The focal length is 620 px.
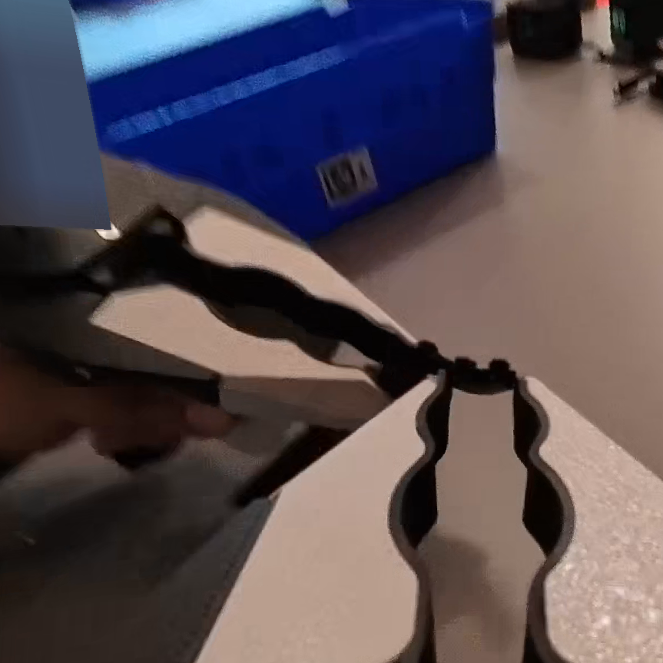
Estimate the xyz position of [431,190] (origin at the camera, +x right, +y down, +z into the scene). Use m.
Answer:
(0.080, -0.102, 0.485)

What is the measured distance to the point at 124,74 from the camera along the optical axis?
574 millimetres

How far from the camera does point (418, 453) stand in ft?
0.333

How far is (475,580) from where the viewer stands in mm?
201

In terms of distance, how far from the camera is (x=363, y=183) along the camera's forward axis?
1.536ft

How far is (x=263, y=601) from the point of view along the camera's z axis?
0.253 feet

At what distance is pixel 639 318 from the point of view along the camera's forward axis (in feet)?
0.940

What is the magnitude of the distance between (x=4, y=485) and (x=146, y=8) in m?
1.542

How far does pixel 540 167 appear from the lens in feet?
1.524

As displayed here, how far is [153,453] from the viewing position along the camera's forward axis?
0.948 ft

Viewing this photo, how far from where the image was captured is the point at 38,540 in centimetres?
29.7

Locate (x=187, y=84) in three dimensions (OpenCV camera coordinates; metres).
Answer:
(-0.105, -0.193, 0.593)

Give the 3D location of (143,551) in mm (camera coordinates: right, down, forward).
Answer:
(-74, 93, 269)
